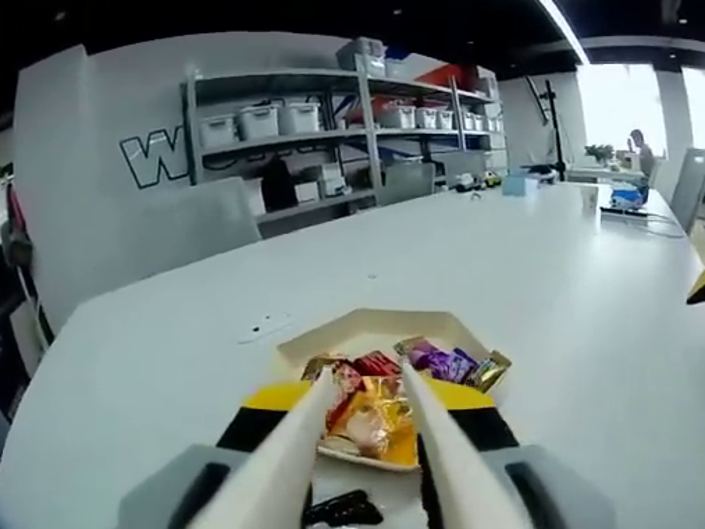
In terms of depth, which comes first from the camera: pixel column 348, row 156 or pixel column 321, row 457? Pixel column 321, row 457.
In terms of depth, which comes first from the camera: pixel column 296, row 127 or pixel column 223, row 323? Pixel column 223, row 323.
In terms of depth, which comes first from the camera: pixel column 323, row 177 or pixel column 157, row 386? Pixel column 157, row 386.
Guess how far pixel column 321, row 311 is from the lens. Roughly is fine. 43 centimetres.
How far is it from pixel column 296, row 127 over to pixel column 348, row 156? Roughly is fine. 107 centimetres.
